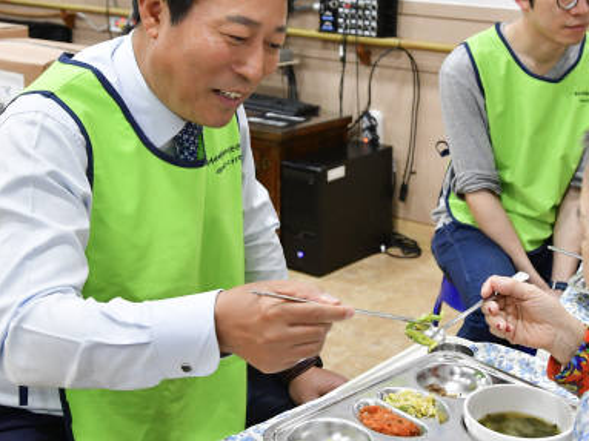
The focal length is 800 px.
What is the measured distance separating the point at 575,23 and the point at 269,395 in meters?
1.22

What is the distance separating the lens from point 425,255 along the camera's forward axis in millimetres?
3924

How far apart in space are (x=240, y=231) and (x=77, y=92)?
41 cm

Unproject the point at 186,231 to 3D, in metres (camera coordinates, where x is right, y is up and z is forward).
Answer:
(-0.17, -0.02, 1.32)

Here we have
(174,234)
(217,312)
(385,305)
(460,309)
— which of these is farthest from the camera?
(385,305)

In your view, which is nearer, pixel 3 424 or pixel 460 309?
pixel 3 424

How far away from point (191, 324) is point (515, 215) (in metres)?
1.32

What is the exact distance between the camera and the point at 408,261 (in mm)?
3863

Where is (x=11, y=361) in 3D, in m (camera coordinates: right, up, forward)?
(-0.37, -0.19, 1.11)

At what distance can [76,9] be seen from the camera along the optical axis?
4962 mm

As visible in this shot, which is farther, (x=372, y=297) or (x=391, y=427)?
(x=372, y=297)

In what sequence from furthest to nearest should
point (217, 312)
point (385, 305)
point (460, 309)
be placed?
1. point (385, 305)
2. point (460, 309)
3. point (217, 312)

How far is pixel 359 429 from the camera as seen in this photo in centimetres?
117

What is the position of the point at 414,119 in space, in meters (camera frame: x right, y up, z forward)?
(0.59, 0.50, 3.88)

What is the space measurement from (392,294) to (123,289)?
7.66 feet

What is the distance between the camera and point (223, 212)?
1424 mm

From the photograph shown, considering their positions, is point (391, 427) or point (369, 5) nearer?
point (391, 427)

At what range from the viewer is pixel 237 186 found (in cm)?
148

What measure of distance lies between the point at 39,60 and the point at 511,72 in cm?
133

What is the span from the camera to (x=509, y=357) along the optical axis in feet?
4.54

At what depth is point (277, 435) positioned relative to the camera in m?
1.15

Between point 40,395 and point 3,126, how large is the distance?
0.43 m

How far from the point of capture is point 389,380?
4.28ft
